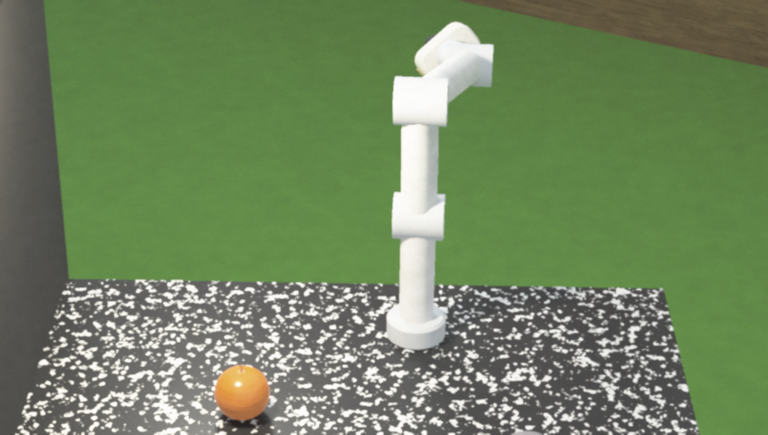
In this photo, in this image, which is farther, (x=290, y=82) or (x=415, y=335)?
(x=290, y=82)

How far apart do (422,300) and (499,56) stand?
296.4 centimetres

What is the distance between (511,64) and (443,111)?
120.04 inches

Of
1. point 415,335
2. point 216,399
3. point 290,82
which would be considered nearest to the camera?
point 216,399

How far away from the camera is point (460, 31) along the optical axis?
8.827 ft

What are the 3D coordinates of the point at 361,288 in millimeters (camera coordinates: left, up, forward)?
(34, -108, 2592)

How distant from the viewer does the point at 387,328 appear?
2.467m

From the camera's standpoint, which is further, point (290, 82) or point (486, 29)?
point (486, 29)

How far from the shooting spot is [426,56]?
2688mm

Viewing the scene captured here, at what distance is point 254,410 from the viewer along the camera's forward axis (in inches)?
89.30

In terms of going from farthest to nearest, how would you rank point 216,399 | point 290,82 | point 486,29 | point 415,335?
point 486,29 > point 290,82 > point 415,335 > point 216,399

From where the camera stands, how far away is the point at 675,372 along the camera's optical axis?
240.5 centimetres

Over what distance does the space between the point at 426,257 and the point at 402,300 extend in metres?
0.082

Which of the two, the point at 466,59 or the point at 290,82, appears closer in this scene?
the point at 466,59

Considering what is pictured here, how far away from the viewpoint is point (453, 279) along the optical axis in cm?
414.1

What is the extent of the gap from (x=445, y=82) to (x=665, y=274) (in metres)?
2.044

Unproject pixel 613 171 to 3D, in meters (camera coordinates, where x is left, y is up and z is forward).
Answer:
(-0.625, 0.125, 4.644)

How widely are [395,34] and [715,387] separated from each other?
206.3 centimetres

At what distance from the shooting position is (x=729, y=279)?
415.7 centimetres

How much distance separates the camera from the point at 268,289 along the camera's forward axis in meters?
2.587

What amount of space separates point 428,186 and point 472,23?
3273 mm

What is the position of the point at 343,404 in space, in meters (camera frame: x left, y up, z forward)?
(0.055, -0.255, 2.329)

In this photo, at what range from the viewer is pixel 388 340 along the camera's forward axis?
246.9 cm
